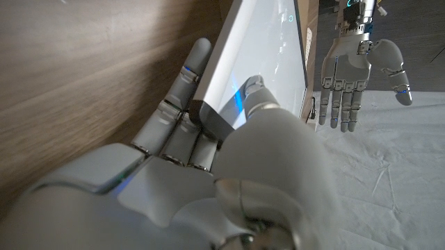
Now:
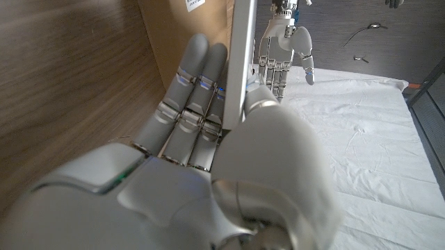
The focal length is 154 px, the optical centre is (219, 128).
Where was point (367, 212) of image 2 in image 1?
out of view
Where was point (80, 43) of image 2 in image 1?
[172, 84]
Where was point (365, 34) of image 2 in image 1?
out of view
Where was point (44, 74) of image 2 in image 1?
[135, 124]
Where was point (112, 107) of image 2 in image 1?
hidden
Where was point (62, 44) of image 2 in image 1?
[156, 86]
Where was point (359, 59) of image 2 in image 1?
out of view
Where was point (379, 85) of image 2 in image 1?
out of view
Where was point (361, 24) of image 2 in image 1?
out of view
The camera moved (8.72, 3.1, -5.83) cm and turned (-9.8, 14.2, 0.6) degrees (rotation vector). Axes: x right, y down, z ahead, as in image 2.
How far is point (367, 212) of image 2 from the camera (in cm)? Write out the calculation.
Match in image 1: out of view, so can't triangulate
Depth by eye ≈ 54.8 cm
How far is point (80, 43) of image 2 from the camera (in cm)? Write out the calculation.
Match in image 1: (172, 84)
Lens distortion: small, but non-square pixels can throw off triangulation
Depth by eye ≈ 19.3 cm
